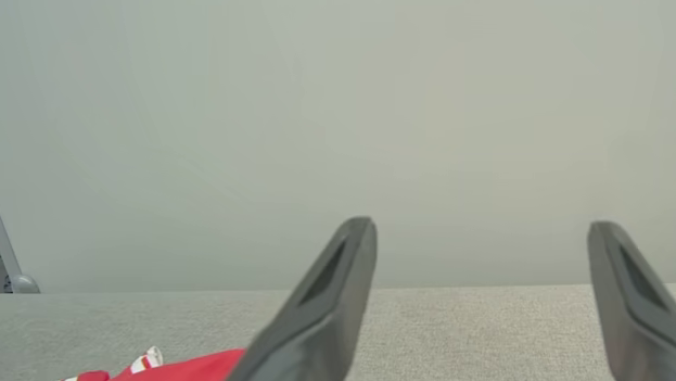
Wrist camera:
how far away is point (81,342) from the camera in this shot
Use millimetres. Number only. 495
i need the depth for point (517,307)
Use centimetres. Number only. 45.5
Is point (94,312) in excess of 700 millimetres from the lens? No.
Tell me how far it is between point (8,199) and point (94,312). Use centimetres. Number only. 45.9
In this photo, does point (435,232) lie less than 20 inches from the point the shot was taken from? No.
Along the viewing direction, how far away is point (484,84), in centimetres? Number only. 60.1
